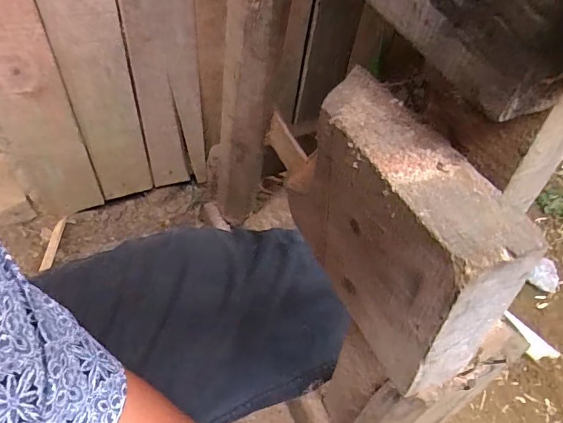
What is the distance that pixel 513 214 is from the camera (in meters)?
0.166

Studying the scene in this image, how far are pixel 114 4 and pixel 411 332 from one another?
1.691ft

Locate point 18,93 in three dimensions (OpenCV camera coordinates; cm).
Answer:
(-33.7, -15.1, 54.8)

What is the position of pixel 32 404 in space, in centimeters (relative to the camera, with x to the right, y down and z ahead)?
(-12.9, 10.1, 22.3)

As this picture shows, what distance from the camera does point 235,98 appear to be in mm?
481

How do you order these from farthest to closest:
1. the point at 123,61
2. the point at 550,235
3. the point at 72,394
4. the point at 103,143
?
the point at 550,235 → the point at 103,143 → the point at 123,61 → the point at 72,394

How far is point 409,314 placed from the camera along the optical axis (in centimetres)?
19.7

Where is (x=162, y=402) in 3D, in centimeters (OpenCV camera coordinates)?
(-8.3, 13.2, 29.7)

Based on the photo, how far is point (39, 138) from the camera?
1.986 feet

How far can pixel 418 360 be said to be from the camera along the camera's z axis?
0.204 meters

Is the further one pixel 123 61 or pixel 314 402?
pixel 123 61

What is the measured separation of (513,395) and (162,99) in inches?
28.03

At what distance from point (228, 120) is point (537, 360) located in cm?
61.8

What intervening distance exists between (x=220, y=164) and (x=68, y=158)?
0.792 feet

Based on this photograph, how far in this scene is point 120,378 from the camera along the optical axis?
10.78 inches

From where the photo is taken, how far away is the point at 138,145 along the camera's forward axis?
2.309 ft

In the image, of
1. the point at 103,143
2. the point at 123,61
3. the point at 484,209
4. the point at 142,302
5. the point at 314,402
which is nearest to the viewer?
the point at 484,209

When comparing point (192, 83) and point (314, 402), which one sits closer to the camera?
point (314, 402)

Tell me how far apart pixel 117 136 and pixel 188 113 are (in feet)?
0.383

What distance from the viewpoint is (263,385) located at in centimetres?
47.8

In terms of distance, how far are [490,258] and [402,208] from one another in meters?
0.038

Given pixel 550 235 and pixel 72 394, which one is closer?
pixel 72 394

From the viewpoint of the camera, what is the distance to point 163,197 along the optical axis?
0.848m
